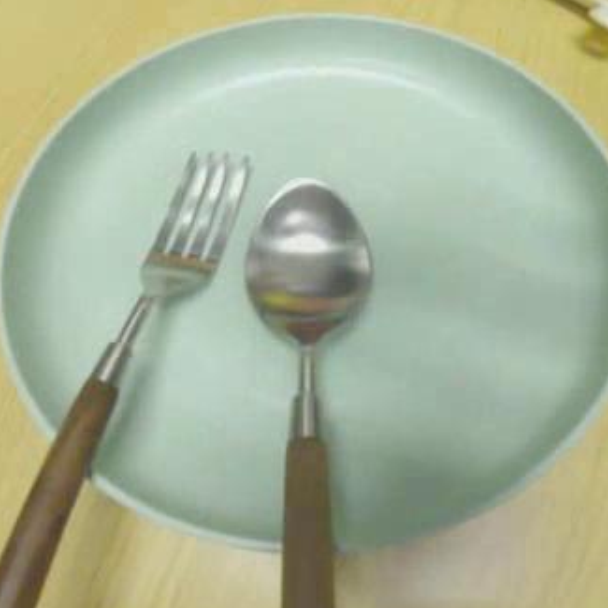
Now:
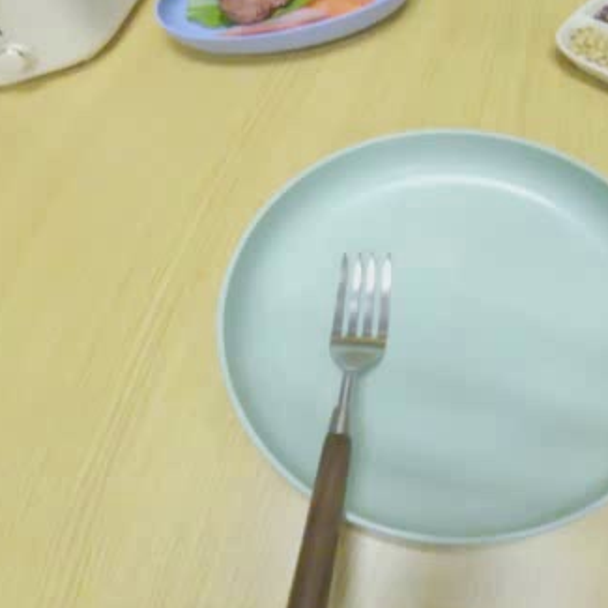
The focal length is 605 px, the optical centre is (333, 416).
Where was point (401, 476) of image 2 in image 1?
[214, 440]
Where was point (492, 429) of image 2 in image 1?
[341, 383]
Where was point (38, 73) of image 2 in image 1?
out of view
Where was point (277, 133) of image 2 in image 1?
[160, 22]
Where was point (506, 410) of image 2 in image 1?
[363, 360]
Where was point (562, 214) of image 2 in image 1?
[481, 122]
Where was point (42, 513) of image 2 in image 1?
out of view
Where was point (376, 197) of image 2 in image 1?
[248, 88]
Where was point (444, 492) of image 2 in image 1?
[262, 464]
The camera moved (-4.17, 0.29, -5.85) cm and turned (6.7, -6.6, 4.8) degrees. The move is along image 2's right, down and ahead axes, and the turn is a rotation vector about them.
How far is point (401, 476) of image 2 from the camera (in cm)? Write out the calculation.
In image 1: (214, 440)
Lens distortion: too large to triangulate
Estimated depth ≈ 23.8 cm
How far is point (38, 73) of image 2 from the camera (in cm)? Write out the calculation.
In image 1: out of view, so can't triangulate
Estimated depth ≈ 36.4 cm
